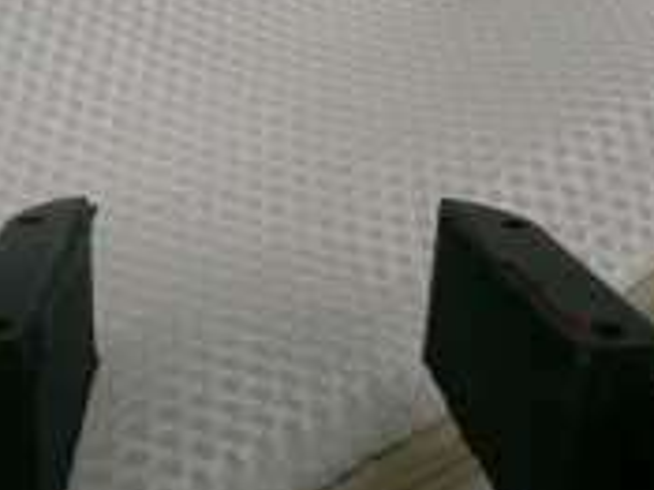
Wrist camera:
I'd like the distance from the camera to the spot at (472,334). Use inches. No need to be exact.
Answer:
4 inches
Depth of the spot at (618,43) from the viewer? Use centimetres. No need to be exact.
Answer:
19 centimetres
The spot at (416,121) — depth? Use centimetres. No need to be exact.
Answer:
17 centimetres
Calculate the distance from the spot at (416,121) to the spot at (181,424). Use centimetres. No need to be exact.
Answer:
9 centimetres
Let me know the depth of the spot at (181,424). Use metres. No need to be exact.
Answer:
0.10 metres
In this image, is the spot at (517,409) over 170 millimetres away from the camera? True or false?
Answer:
False
